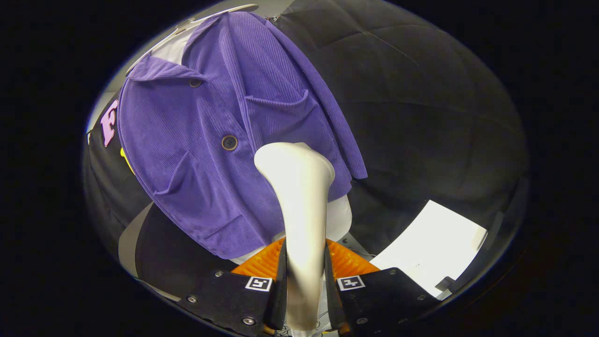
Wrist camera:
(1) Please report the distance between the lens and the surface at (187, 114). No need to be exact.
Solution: about 14 centimeters
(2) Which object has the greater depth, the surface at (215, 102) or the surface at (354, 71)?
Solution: the surface at (354, 71)
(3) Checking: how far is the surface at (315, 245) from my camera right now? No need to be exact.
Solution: about 11 centimeters
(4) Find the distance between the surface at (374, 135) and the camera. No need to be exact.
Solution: about 55 centimeters
